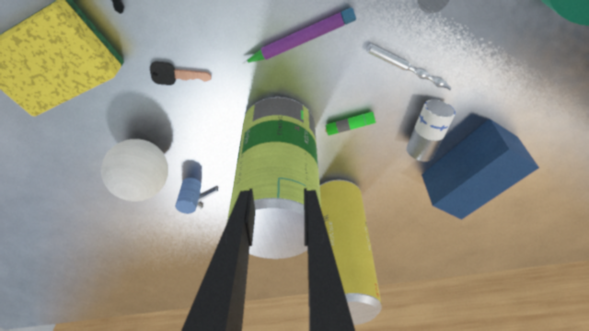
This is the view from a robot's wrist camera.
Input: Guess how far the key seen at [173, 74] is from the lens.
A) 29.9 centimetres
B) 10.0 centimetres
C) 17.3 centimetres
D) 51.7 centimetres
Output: A
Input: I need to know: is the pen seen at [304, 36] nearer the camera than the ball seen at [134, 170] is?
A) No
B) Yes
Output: B
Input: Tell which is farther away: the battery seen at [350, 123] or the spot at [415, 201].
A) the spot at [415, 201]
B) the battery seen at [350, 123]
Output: A
